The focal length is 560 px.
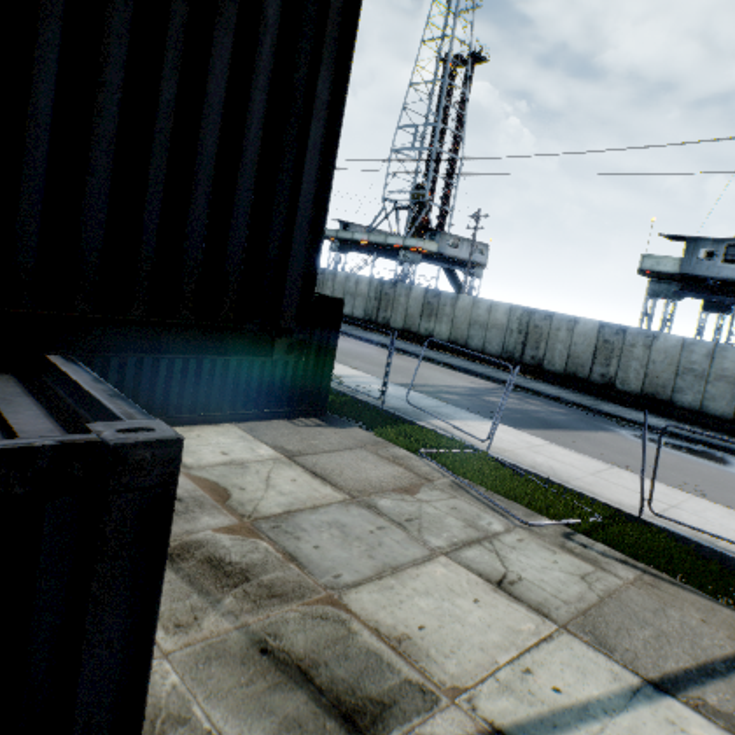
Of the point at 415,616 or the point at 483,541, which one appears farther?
the point at 483,541

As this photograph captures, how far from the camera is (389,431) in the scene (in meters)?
13.7

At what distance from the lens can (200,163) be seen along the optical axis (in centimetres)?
354

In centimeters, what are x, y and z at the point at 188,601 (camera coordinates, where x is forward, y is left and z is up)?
(626, 189, -247)

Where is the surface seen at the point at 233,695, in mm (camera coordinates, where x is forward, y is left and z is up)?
(5082, 1130, -2807)

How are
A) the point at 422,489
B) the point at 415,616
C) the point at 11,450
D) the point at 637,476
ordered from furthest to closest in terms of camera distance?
the point at 637,476, the point at 422,489, the point at 415,616, the point at 11,450

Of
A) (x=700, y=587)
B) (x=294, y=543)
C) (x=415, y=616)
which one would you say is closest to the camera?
(x=415, y=616)

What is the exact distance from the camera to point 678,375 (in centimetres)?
2263

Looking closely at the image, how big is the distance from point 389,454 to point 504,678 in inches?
260

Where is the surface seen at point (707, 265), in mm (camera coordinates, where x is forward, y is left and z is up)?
(24832, -15853, 4771)

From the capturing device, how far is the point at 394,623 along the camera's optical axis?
640 centimetres

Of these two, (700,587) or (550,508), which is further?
(550,508)

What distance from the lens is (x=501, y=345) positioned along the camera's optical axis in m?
29.0

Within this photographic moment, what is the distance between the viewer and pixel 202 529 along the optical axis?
780cm

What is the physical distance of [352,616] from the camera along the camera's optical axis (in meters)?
6.41

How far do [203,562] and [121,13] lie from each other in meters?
5.87

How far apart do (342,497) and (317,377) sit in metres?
4.79

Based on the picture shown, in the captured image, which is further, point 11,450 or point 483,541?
point 483,541

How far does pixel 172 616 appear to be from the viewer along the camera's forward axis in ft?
19.6

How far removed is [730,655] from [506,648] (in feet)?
9.67

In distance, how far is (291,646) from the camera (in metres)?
5.79

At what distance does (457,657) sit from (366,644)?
0.96 m

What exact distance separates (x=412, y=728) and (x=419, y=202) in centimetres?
5058
